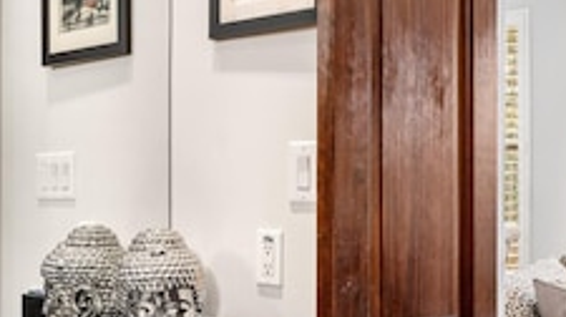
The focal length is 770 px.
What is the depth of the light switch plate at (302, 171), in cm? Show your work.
Edges: (302, 140), (302, 203)
Physical size ≈ 13.0 cm
Size in pixels = 203 − 140 = 63 px
Distance from the camera = focal length × physical size ÷ size in pixels = 770 × 13.0 ÷ 63 = 158.9 cm
